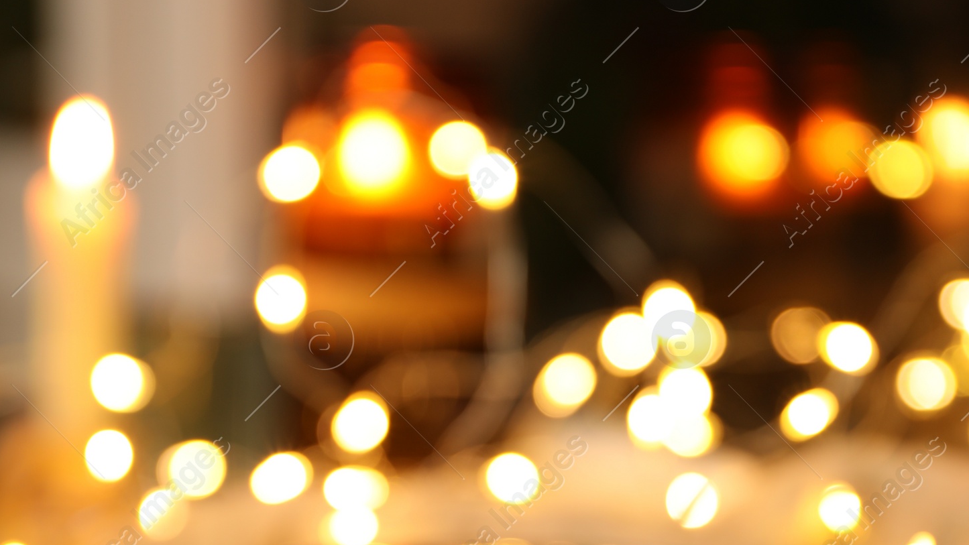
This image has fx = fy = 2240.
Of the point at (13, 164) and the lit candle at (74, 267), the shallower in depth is the lit candle at (74, 267).
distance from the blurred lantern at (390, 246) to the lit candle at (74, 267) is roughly ten centimetres
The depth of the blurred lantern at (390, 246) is sixty-seven centimetres.
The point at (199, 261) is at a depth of ninety-two centimetres.
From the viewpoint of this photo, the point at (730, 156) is sixty-three centimetres away.
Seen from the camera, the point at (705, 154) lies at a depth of sixty-four centimetres.
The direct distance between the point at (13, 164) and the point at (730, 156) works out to forty-one centimetres.
